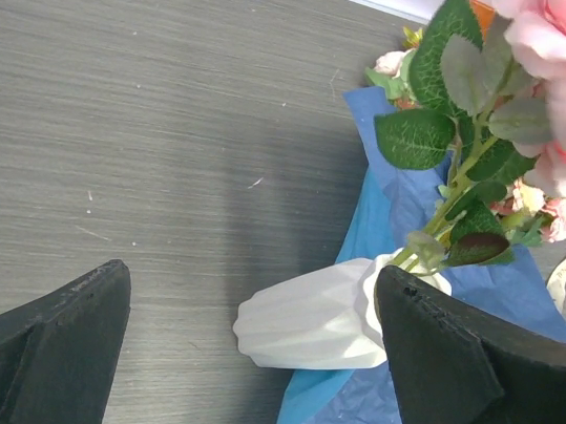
Prompt: How far is the spot at pixel (34, 293) away from the spot at pixel (244, 247) (meters)?
Response: Approximately 0.217 m

Prompt: How far is the spot at pixel (191, 13) away from the spot at pixel (131, 397) (meters)?
Response: Approximately 0.461 m

Prompt: How far is the spot at pixel (344, 14) away from the spot at pixel (250, 13) (meters)?
Response: Approximately 0.159 m

